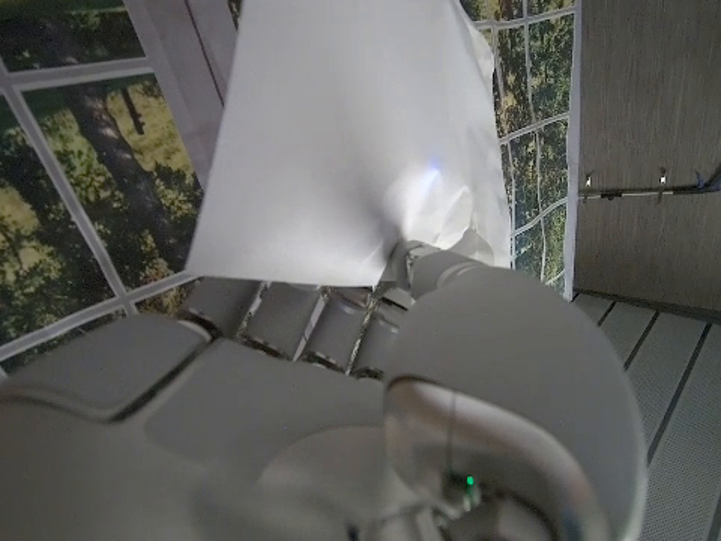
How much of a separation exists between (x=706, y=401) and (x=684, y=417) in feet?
0.42

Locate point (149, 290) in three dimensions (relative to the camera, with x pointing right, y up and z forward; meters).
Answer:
(-0.236, -0.022, 0.377)

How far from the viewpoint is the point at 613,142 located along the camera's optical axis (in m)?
1.64

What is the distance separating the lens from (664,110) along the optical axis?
1468 mm

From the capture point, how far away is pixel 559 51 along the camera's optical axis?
2.578 ft

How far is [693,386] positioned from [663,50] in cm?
131.9

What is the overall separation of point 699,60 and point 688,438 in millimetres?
1376

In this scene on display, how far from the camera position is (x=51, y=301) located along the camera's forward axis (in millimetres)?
337

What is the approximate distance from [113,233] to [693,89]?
2.04 m

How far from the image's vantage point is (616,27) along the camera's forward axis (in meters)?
1.46

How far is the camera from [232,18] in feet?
1.28

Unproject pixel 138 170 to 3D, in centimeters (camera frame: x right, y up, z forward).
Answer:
(-23.2, 9.6, 35.9)

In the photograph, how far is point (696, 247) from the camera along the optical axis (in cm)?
158.9

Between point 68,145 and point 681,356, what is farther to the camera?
point 681,356

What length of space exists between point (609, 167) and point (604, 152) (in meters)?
0.07

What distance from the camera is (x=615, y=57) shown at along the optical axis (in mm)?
1505

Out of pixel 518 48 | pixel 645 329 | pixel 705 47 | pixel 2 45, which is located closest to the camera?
pixel 2 45

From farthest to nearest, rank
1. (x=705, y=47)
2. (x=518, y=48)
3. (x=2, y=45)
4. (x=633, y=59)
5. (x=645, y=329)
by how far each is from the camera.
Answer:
(x=645, y=329) → (x=633, y=59) → (x=705, y=47) → (x=518, y=48) → (x=2, y=45)

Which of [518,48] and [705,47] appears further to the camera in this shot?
[705,47]

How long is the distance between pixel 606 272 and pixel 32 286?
2.38 metres

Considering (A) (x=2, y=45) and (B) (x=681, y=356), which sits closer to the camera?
(A) (x=2, y=45)

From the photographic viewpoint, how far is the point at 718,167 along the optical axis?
142.2 cm

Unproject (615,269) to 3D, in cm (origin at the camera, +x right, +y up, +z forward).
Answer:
(146.2, 0.1, 189.6)
